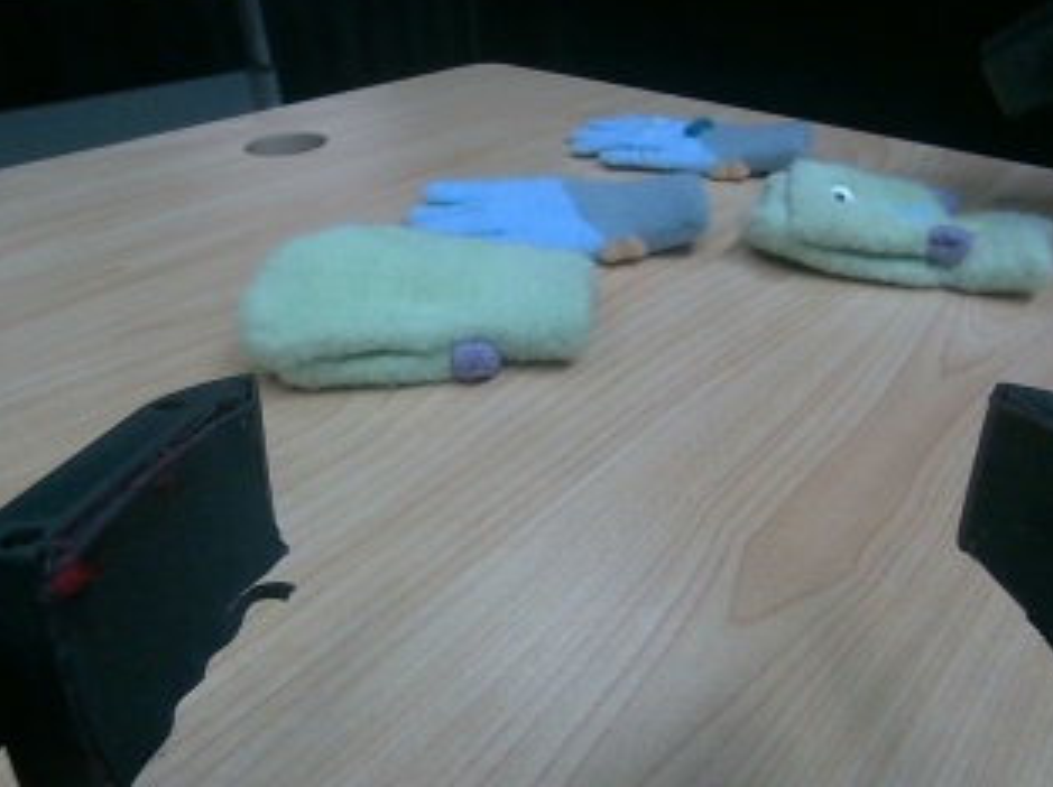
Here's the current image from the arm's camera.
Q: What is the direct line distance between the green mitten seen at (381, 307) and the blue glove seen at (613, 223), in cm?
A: I'd say 11.8 centimeters.
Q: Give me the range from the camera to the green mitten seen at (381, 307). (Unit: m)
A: I'd say 0.229 meters.
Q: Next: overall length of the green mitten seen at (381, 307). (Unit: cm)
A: Best guess, 10.7 centimeters.
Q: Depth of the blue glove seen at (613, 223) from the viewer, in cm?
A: Close to 30.5 centimeters.
